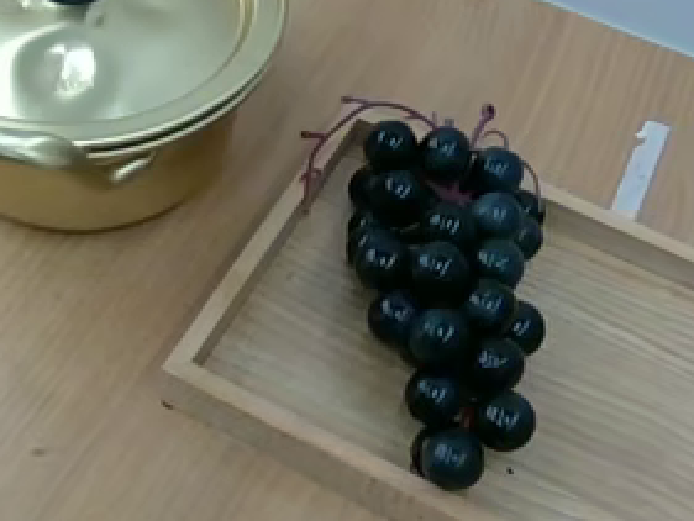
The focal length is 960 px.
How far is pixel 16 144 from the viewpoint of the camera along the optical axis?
0.30 m

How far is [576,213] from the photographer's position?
409 mm

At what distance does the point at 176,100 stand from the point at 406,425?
14.6 centimetres

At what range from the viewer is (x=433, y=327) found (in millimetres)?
324

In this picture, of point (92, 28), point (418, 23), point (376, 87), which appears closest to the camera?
point (92, 28)

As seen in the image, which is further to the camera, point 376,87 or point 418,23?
point 418,23

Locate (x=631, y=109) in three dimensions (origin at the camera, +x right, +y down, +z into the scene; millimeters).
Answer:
(137, -73, 486)

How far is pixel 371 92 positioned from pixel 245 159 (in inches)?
2.99

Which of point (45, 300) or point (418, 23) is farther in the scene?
point (418, 23)

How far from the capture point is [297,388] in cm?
35.7

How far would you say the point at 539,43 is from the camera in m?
0.51

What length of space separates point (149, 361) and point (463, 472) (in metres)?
0.13

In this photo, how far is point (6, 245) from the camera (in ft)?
1.27

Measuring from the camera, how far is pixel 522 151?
1.511ft

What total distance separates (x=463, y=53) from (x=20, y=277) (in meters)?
0.25

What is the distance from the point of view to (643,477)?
355mm

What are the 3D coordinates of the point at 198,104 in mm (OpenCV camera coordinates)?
(-54, -56, 348)

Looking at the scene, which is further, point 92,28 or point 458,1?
point 458,1

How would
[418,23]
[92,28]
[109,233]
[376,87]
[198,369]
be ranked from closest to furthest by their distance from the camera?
[198,369]
[92,28]
[109,233]
[376,87]
[418,23]

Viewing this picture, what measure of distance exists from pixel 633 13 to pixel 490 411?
283mm

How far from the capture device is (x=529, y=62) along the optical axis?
49.9cm

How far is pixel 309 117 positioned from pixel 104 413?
179 millimetres

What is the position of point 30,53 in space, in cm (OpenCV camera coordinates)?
(-11.7, -7.7, 35.2)
